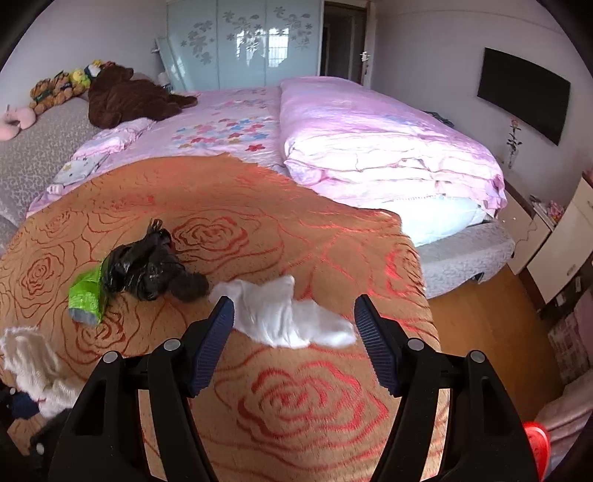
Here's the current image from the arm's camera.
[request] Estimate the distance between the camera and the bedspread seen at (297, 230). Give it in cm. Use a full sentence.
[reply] The camera's distance to the bedspread seen at (297, 230) comes out to 19.7 centimeters.
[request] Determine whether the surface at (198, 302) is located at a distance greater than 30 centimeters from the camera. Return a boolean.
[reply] false
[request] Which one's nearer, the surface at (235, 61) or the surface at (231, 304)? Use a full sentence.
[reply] In the depth comparison of the surface at (235, 61) and the surface at (231, 304), the closer one is the surface at (231, 304).
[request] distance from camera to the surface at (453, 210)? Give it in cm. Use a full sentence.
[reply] The depth at the surface at (453, 210) is 58.5 centimeters.
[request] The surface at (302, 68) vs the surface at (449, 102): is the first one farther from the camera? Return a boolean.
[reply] true
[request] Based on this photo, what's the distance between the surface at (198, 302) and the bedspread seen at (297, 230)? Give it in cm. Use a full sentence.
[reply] The bedspread seen at (297, 230) lies at a distance from the surface at (198, 302) of about 10.1 centimeters.
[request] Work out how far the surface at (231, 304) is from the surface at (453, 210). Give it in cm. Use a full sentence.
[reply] From the surface at (231, 304) to the surface at (453, 210) it is 72.4 centimeters.
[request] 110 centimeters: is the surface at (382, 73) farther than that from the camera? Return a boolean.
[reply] true
